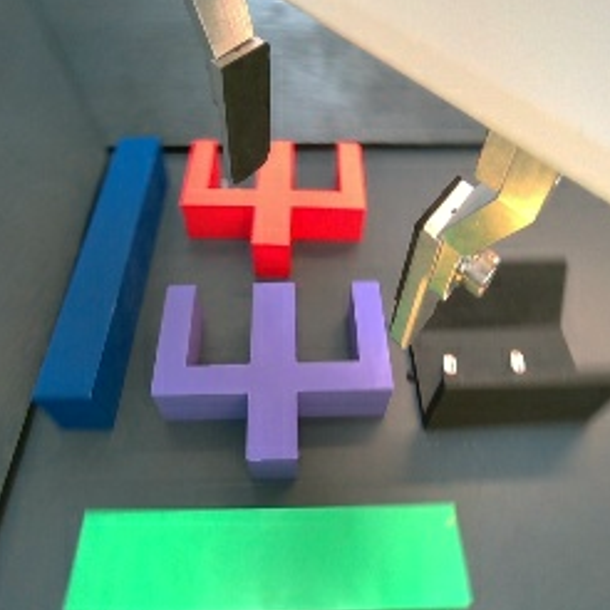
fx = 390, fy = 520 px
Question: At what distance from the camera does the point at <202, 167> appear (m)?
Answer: The point at <202, 167> sits about 0.35 metres away.

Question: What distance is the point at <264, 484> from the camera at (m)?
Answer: Estimated at 0.25 metres.

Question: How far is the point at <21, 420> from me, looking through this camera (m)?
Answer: I'd estimate 0.25 metres.

